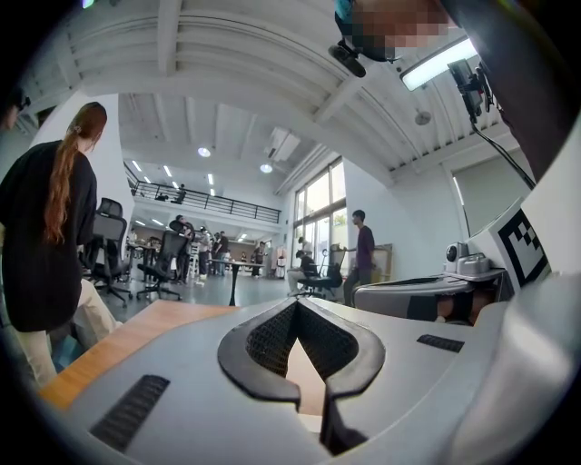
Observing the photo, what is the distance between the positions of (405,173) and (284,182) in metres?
4.802

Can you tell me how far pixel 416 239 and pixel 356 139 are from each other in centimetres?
189.4

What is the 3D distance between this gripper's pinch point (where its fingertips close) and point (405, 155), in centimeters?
294.2

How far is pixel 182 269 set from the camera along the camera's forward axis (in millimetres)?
2531

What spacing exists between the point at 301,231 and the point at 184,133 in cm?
680.8

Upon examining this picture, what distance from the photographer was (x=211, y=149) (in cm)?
527.5

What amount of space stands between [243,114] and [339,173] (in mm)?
3917

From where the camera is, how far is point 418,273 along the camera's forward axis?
1.704 m

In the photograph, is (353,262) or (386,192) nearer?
(386,192)

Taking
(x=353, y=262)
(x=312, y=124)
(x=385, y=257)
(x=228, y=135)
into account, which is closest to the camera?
(x=312, y=124)

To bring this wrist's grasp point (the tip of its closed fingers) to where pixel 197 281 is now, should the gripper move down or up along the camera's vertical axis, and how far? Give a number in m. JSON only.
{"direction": "down", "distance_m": 1.270}

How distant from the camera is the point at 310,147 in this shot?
15.569ft

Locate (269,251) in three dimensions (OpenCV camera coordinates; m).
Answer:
(-1.037, 0.838, 5.755)

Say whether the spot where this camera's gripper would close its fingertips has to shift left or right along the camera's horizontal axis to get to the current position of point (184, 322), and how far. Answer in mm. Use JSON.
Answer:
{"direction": "left", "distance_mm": 476}

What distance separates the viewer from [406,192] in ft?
6.837

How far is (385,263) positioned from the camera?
2.177 m

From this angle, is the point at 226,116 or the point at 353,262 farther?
the point at 226,116

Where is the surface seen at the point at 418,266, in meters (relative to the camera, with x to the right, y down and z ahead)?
(2.038, 0.571, 1.732)

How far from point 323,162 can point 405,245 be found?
4.037m

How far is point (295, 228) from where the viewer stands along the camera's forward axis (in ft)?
19.842

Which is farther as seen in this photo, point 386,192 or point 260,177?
point 260,177

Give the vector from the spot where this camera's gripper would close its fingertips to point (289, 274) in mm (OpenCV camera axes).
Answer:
(-103, 895, 2811)

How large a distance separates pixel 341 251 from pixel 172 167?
776.1cm

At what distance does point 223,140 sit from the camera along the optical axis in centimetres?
478.7

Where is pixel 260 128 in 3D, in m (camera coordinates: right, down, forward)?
(-1.178, -3.744, 4.219)

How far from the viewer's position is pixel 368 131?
156.2 cm

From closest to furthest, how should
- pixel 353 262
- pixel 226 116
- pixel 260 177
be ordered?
1. pixel 353 262
2. pixel 226 116
3. pixel 260 177
